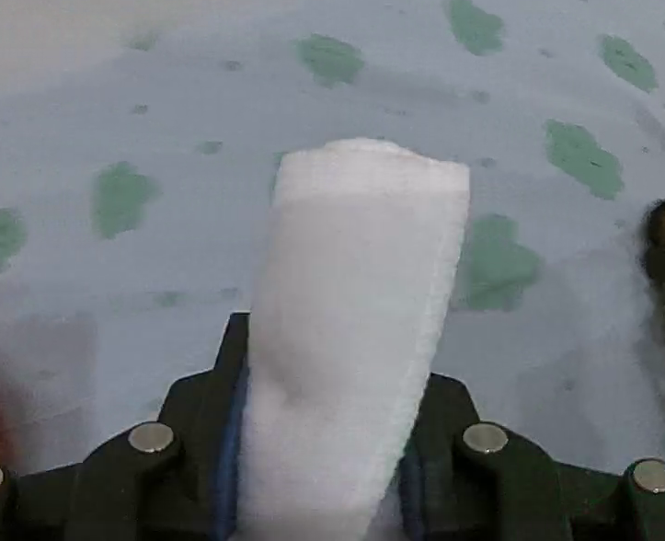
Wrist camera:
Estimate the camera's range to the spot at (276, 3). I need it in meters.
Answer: 0.423m
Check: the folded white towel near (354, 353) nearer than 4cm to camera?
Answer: Nope
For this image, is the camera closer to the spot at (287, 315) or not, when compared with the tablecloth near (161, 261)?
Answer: Yep
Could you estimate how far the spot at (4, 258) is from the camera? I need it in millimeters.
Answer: 318mm
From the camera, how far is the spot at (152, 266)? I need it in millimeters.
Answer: 311mm
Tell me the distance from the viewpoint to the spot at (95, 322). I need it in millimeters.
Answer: 293mm
